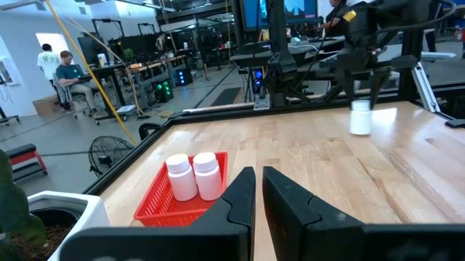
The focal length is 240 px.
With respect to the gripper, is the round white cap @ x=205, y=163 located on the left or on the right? left
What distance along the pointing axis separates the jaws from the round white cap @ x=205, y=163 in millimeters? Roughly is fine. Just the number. 223
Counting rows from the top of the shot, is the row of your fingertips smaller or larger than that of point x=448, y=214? smaller
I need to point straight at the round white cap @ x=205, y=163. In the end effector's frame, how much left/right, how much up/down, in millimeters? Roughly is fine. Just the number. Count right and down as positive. -54, 110
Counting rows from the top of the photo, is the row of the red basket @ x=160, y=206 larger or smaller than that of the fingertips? larger
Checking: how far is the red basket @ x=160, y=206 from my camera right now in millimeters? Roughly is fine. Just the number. 351
